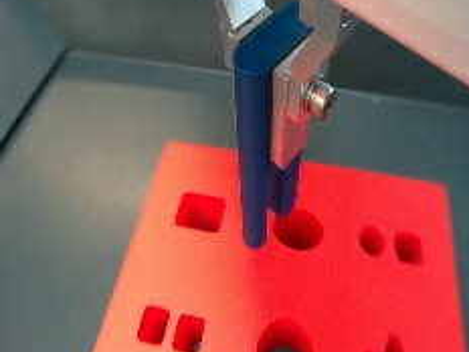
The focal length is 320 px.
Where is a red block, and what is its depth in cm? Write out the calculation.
Position in the image: (360, 286)
Edge pixels: (112, 299), (457, 299)
Apparent size = 457 - 112 = 345 px
True size ≈ 23.2 cm
Depth = focal length × true size / apparent size = 320 × 23.2 / 345 = 21.5 cm
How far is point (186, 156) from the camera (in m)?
0.269
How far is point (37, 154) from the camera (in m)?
0.346
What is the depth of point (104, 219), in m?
0.305
